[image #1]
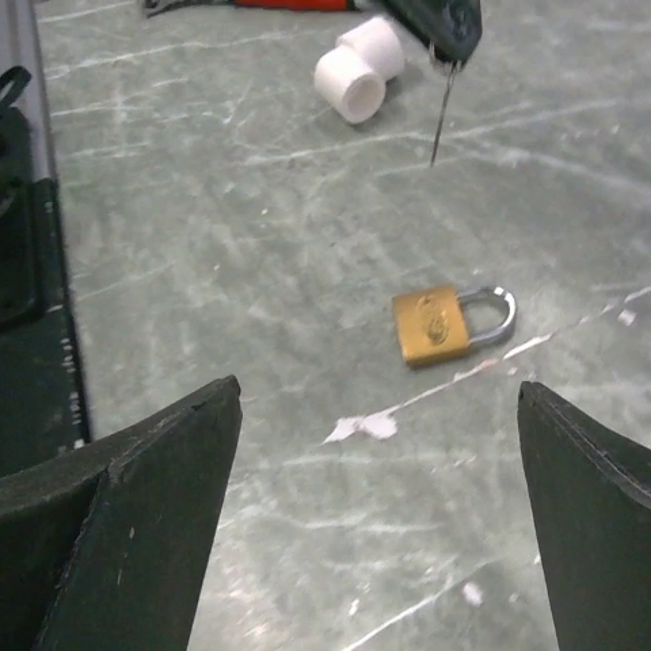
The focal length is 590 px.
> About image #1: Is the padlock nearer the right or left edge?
right
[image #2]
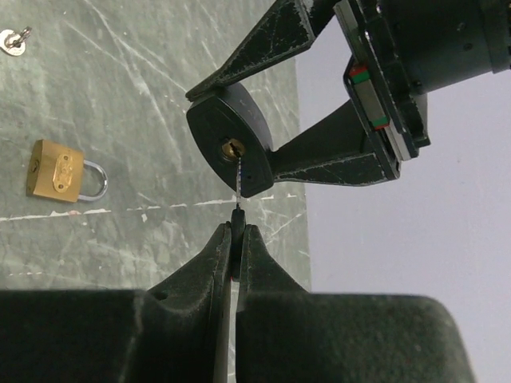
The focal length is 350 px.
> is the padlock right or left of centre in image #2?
left
